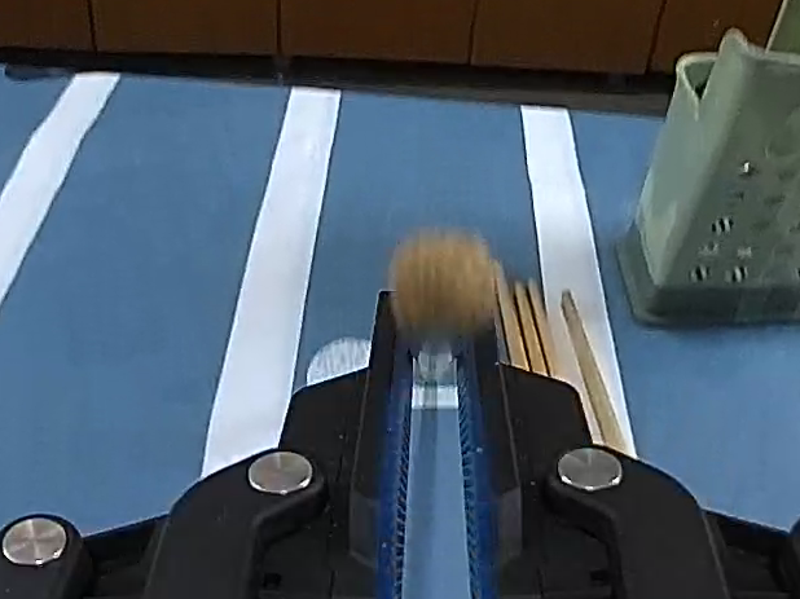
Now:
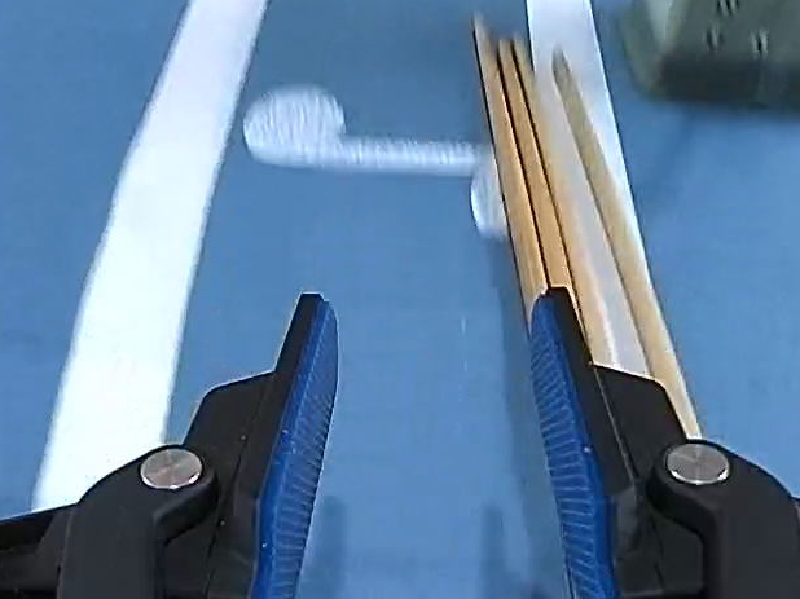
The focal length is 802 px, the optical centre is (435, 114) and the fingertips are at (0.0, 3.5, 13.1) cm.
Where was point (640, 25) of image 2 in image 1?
[636, 259]
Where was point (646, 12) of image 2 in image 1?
[642, 248]
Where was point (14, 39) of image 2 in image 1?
[95, 285]
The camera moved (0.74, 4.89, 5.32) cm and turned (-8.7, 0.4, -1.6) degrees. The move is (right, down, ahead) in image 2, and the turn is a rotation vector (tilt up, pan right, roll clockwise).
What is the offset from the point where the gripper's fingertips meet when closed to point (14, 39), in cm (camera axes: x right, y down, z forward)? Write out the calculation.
Same point in image 1: (95, 285)
Lens distortion: too large to triangulate
Depth by eye ~ 26.8 cm
Right of the camera ~ -15.6 cm
Down from the camera ~ -2.8 cm
From the fingertips = (right, down, depth) - fingertips = (-15.6, -2.8, 26.8) - (0.0, 3.5, 13.1) = (-15.6, -6.3, 13.7) cm
Between the fingers? no
